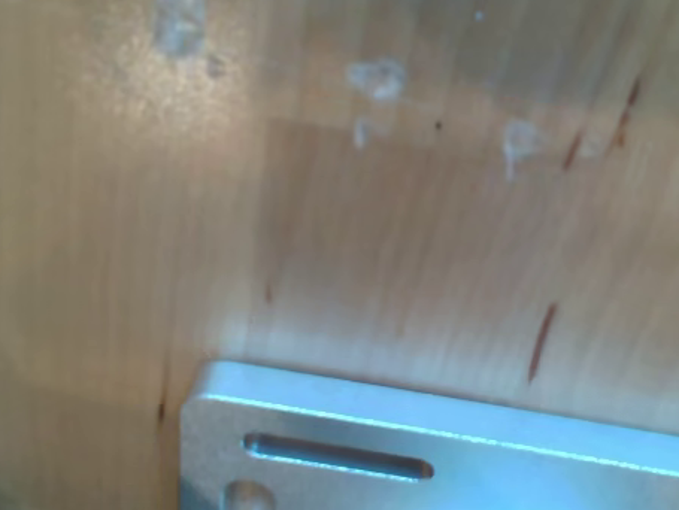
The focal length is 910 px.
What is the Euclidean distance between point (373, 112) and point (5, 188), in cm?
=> Around 5.6 cm.
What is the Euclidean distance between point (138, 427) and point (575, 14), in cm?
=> Around 10.6 cm.
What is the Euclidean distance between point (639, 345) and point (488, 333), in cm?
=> Around 2.3 cm.
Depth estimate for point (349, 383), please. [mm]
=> The camera is 152 mm from point (349, 383).
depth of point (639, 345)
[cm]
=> About 14.0 cm.
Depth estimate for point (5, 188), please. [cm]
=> 13.7 cm from the camera.
